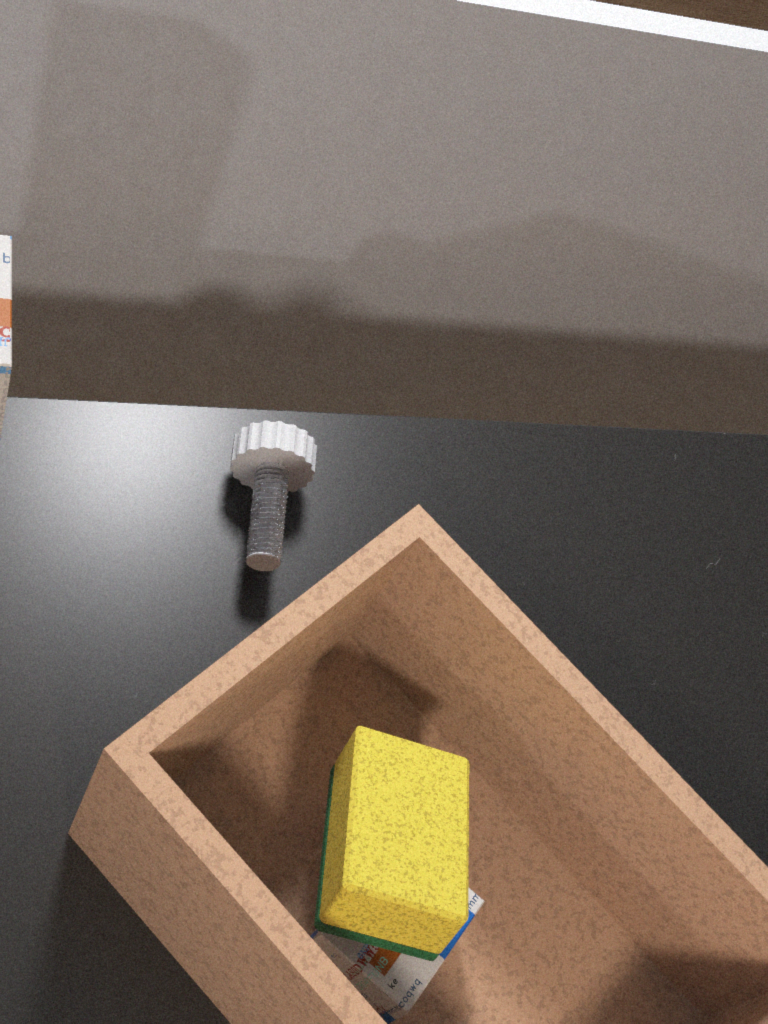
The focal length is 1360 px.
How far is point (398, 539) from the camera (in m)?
0.655
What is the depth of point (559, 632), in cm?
80.5
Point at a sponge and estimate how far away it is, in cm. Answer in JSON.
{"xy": [395, 846], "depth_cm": 60.6}
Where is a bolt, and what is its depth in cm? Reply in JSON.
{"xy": [270, 479], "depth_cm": 75.4}
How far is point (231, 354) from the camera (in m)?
1.086
